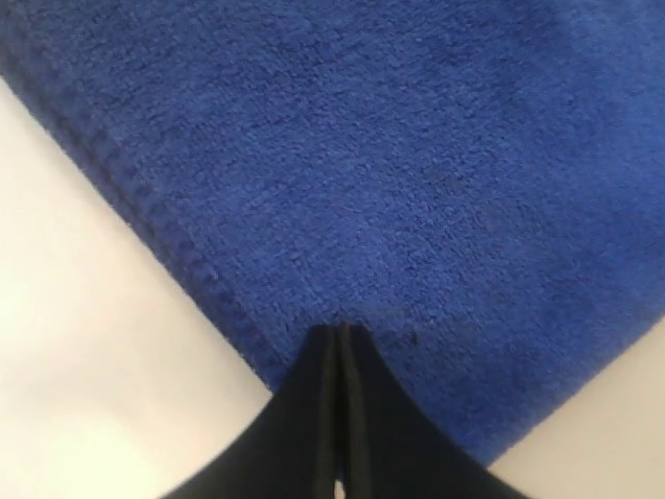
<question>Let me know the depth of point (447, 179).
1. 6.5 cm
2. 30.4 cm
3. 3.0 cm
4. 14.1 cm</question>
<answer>4. 14.1 cm</answer>
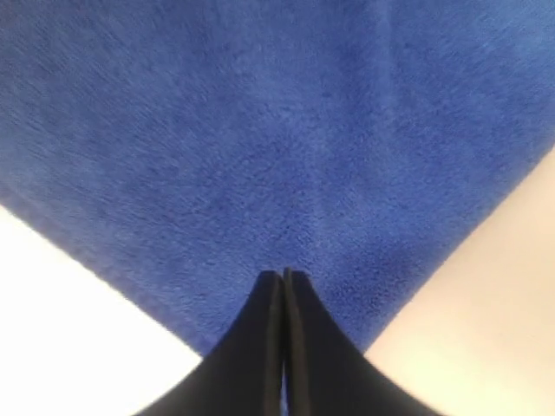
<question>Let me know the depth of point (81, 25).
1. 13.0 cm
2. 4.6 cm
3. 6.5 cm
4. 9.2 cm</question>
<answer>1. 13.0 cm</answer>
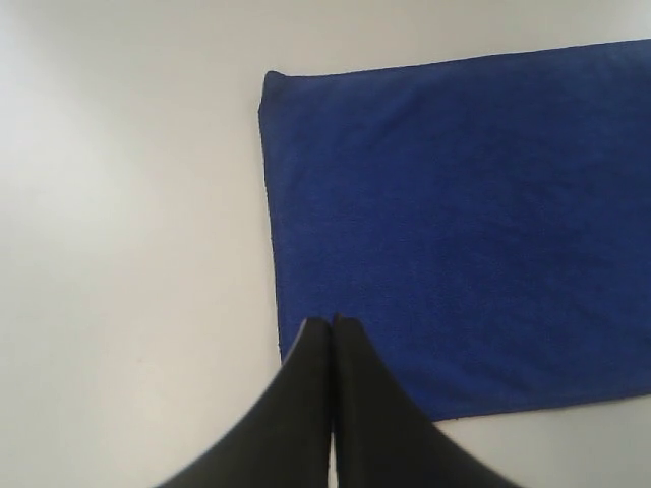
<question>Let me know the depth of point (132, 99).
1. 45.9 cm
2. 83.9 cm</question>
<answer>1. 45.9 cm</answer>
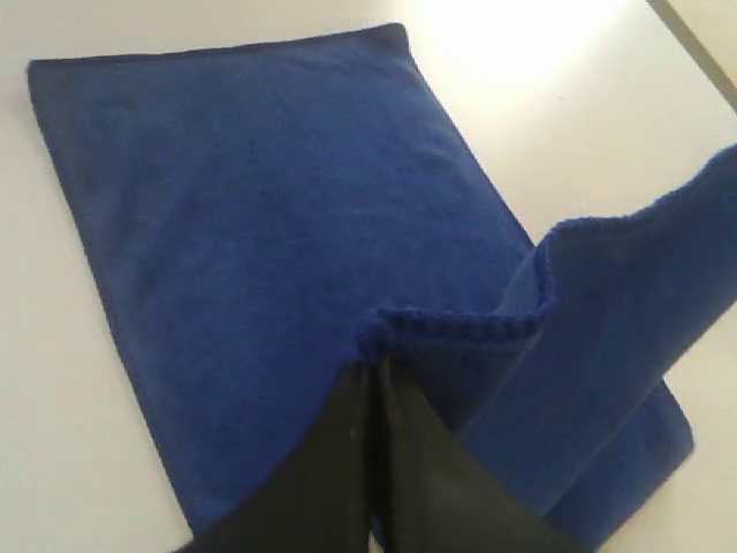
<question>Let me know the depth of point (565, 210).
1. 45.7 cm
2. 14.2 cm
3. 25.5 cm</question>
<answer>1. 45.7 cm</answer>
